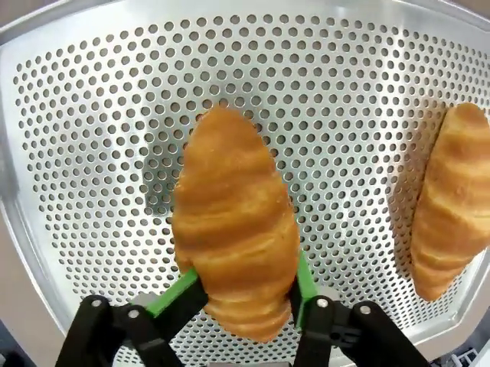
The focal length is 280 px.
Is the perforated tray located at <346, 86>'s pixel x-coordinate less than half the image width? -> No.
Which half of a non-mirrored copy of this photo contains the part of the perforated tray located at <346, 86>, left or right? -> Right.
